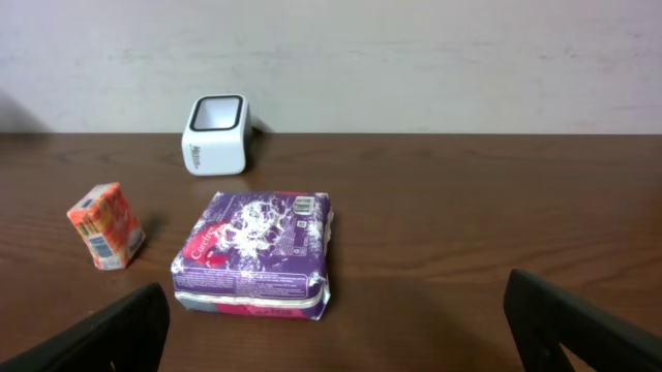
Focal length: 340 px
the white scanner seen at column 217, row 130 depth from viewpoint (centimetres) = 46.5
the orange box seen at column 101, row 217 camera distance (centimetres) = 30.6
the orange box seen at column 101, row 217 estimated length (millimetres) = 80
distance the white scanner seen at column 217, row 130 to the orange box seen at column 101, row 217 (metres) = 0.198
